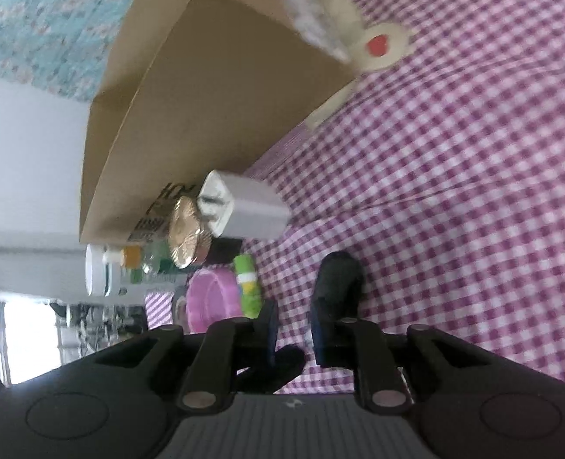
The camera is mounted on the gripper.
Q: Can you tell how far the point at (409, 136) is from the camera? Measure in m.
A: Somewhere near 0.155 meters.
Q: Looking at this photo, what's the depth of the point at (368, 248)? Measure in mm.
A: Estimated at 173 millimeters.
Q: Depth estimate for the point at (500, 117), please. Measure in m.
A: About 0.117 meters.
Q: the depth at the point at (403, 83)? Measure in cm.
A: 15.7 centimeters from the camera.
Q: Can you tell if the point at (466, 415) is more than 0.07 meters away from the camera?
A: No.
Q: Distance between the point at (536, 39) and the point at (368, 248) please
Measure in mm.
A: About 146 millimeters.
